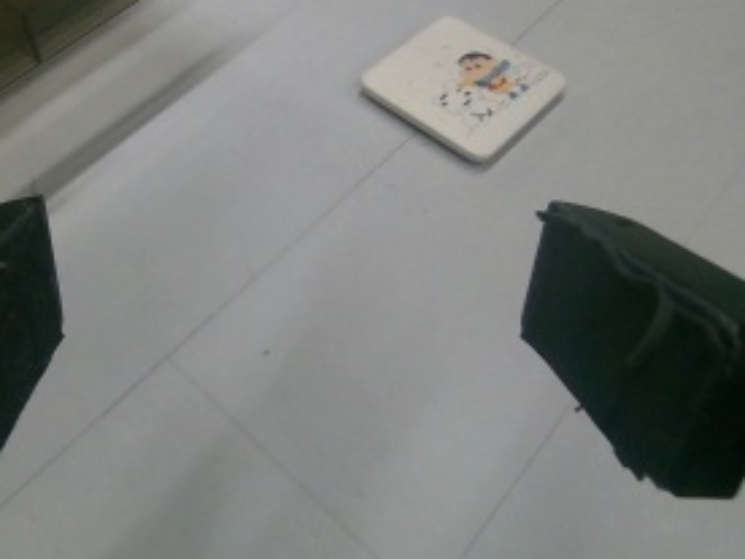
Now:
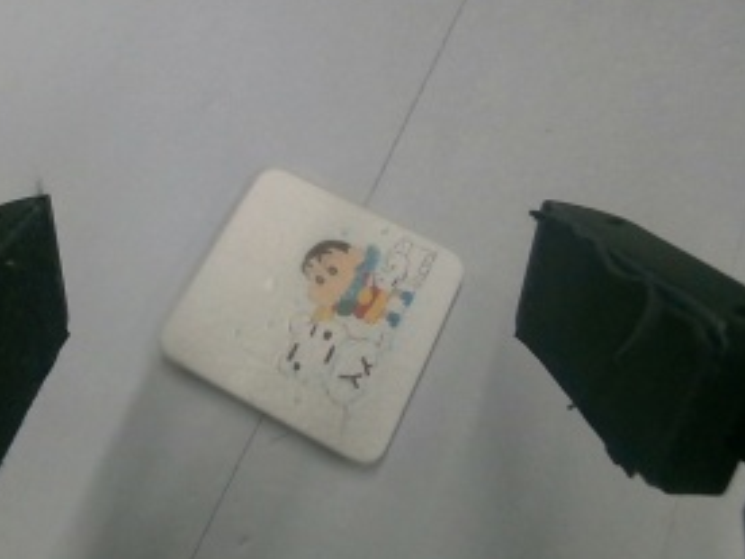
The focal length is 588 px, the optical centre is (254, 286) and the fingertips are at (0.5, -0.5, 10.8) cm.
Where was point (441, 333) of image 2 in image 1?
[543, 115]
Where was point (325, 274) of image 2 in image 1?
[472, 67]
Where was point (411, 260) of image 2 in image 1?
[531, 71]
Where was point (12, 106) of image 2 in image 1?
out of view
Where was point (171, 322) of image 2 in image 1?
[370, 70]
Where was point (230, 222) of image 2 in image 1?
[419, 34]
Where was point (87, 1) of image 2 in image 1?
out of view
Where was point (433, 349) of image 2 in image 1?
[535, 122]
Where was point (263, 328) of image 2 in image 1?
[427, 84]
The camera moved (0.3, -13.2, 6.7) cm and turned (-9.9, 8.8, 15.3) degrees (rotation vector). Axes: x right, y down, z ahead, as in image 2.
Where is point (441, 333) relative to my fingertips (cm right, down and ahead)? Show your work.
In image 1: (543, 115)
Lens distortion: small
Corrected for the turn = (543, 115) rotated by (9.9, -8.8, -15.3) degrees = (388, -50)
Shift in y = -50 − 333 = -383 px
Pixels from centre = -50 − 286 = -336 px
Depth = (focal length × move down − pixels from centre × move ahead) / shift = (588 × (-13.2) − (-336) × 6.7) / (-383) = (-7761.6 − (-2251.2)) / (-383) = -5510.4 / (-383) = 14.4 cm
Right of the camera = (x − centre x) × depth / focal length = (441 − 254) × 14.4 / 588 = 4.6 cm
Down from the camera = (y − centre y) × depth / focal length = (333 − 286) × 14.4 / 588 = 1.2 cm
From the fingertips = (right, down, depth) − fingertips = (4.6, 1.2, 14.4) − (0.5, -0.5, 10.8) = (4.1, 1.7, 3.6) cm
Would closing now pinch that exact spot? no
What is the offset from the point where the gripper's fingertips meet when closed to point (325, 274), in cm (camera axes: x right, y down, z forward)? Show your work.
In image 1: (472, 67)
Lens distortion: small
Corrected for the turn = (472, 67) rotated by (9.9, -8.8, -15.3) degrees = (308, -88)
Shift in y = -88 − 274 = -362 px
Pixels from centre = -88 − 286 = -374 px
Depth = (focal length × move down − pixels from centre × move ahead) / shift = (588 × (-13.2) − (-374) × 6.7) / (-362) = (-7761.6 − (-2505.8)) / (-362) = -5255.8 / (-362) = 14.5 cm
Right of the camera = (x − centre x) × depth / focal length = (325 − 254) × 14.5 / 588 = 1.8 cm
Down from the camera = (y − centre y) × depth / focal length = (274 − 286) × 14.5 / 588 = -0.3 cm
From the fingertips = (right, down, depth) − fingertips = (1.8, -0.3, 14.5) − (0.5, -0.5, 10.8) = (1.3, 0.2, 3.7) cm
Would closing now pinch that exact spot? no
